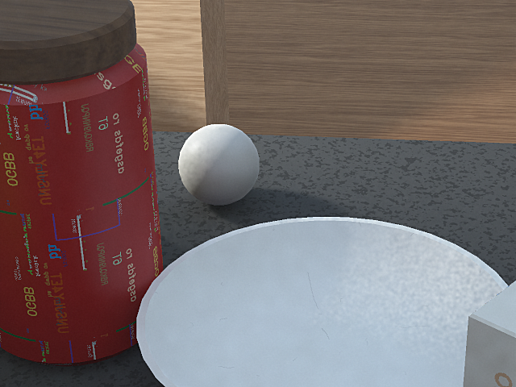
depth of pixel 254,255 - 44.7 centimeters.
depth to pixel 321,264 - 45.0 centimeters.
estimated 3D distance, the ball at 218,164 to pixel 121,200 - 11.5 centimeters.
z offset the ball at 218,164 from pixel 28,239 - 11.5 centimeters.
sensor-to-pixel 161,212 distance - 51.8 centimeters.
